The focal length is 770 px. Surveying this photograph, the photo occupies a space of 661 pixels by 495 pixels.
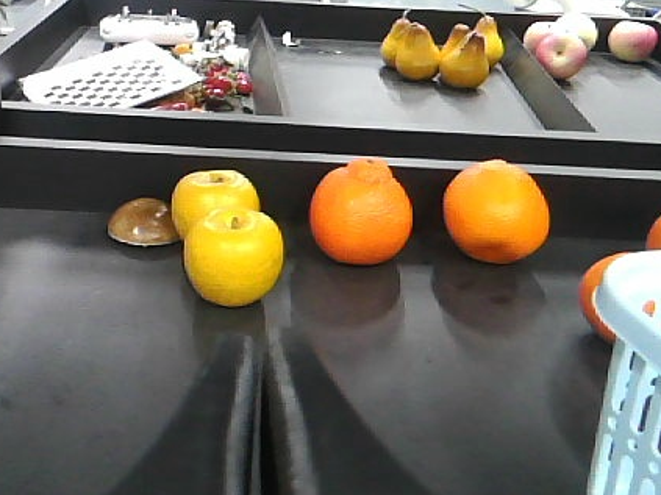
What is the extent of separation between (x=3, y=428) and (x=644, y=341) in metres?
0.378

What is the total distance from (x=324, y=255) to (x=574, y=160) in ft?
1.124

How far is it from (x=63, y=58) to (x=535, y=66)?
0.780 meters

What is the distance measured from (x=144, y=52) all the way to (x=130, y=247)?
530 millimetres

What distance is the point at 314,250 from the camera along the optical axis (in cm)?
75.2

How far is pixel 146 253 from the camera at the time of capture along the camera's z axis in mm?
711

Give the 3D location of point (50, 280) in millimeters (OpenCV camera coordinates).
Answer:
(-241, 29, 652)

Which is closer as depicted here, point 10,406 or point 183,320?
point 10,406

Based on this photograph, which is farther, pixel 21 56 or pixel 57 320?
pixel 21 56

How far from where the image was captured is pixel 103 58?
113.7 centimetres

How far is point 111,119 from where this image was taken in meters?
0.849

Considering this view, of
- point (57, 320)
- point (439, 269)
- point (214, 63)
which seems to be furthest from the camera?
point (214, 63)

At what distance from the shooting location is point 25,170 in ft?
2.463

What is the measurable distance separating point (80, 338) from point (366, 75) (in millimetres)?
852

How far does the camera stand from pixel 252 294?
63.3 centimetres

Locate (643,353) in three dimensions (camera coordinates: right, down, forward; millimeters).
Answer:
(148, 50, 392)

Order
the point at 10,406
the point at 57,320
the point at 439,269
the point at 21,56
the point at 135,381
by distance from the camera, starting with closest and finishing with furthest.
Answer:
the point at 10,406 → the point at 135,381 → the point at 57,320 → the point at 439,269 → the point at 21,56

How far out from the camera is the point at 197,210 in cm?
68.5

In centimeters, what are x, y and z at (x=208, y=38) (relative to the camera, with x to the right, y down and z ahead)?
(-22.7, -39.0, 140.3)

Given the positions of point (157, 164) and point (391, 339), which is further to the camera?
point (157, 164)

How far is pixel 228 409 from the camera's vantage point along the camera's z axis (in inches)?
3.57

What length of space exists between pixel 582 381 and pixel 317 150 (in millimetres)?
403

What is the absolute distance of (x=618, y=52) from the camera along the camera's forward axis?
1.494 meters
